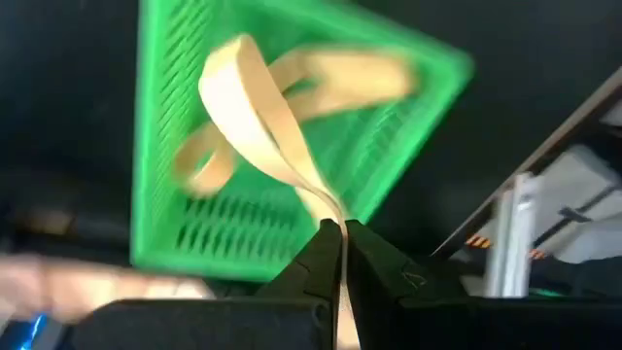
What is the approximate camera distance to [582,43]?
18.0cm

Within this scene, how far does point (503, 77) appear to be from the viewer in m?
0.188

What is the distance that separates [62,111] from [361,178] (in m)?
0.166

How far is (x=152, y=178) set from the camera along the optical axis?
141 millimetres

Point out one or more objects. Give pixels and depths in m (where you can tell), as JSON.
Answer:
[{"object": "tan rubber band", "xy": [262, 116]}, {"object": "bright green basket", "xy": [185, 224], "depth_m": 0.193}]

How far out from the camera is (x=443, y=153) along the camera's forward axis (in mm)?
223

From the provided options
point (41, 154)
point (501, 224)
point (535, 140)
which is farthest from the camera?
point (501, 224)

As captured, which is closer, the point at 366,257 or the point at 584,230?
the point at 366,257

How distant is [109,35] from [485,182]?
26.3cm

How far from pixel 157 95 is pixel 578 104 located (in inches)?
9.98

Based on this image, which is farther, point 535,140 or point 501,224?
point 501,224

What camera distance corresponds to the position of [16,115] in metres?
0.168

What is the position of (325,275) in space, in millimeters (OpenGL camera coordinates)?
(2, -21, -67)

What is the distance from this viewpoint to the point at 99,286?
26.4 centimetres

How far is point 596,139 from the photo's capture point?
229mm

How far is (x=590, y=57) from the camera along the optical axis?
18.6cm

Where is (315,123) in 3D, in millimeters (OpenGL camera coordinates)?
(1, 32, -186)

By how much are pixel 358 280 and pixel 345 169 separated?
104 millimetres
